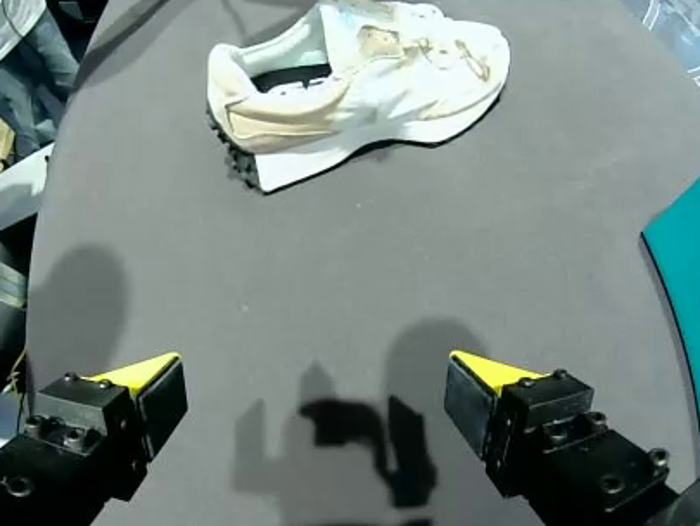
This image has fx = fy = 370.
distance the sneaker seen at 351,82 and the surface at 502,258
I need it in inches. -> I'd say 6.9 inches.
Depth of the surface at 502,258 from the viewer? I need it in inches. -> Somewhere near 10.6 inches.
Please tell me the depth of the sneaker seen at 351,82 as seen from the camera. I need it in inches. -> The sneaker seen at 351,82 sits about 9.4 inches away.
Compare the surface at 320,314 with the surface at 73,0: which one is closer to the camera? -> It looks like the surface at 320,314 is nearer.
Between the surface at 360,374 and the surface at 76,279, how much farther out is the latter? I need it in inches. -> 1.5 inches behind.
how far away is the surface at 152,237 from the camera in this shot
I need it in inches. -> Around 11.7 inches.
